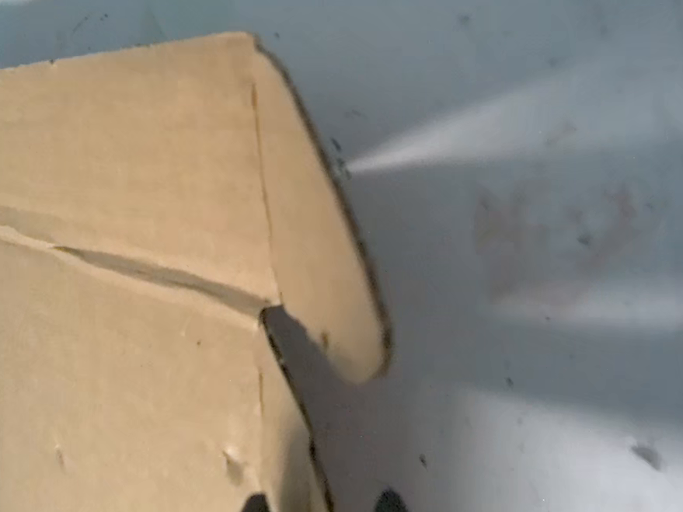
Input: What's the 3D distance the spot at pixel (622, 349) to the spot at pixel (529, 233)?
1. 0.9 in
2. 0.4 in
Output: 1
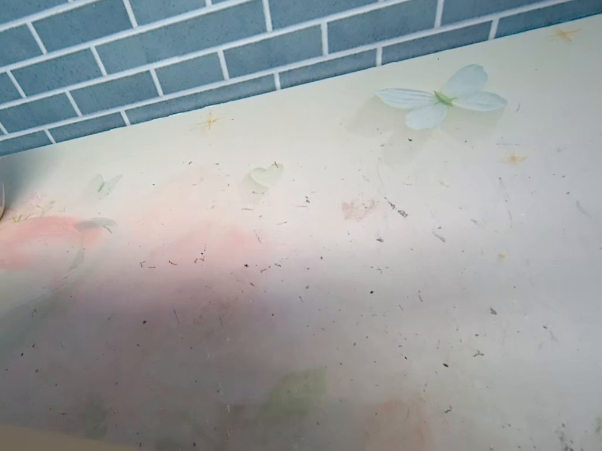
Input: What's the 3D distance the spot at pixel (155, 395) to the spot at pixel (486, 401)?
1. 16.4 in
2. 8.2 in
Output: 2
